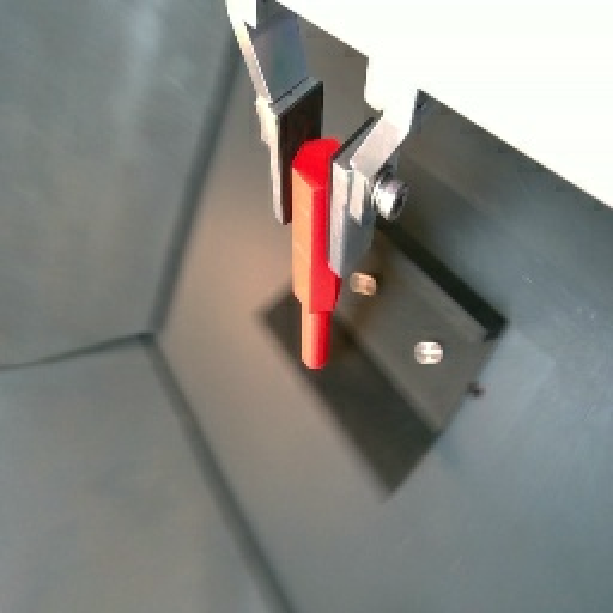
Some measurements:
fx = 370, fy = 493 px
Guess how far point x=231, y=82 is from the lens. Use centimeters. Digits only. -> 32.3
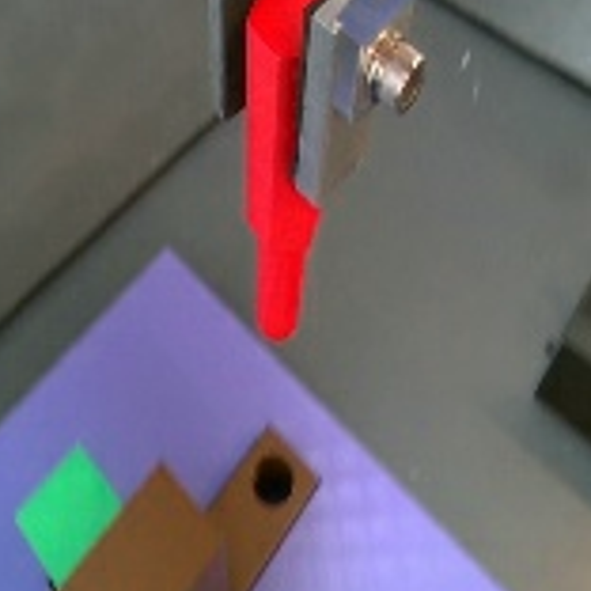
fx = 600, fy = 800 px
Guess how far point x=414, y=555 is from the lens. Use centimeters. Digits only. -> 27.6
